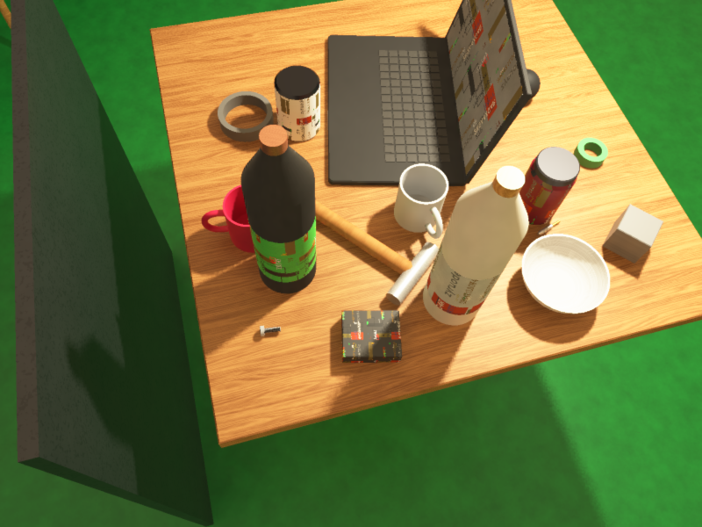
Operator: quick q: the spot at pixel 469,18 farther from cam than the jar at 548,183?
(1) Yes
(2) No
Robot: 1
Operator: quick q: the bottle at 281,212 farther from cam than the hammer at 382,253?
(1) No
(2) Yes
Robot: 1
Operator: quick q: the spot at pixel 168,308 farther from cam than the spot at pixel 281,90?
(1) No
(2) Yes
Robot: 2
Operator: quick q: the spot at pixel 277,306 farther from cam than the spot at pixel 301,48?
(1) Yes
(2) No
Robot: 2
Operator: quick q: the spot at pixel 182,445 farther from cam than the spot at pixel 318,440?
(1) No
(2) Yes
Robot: 1
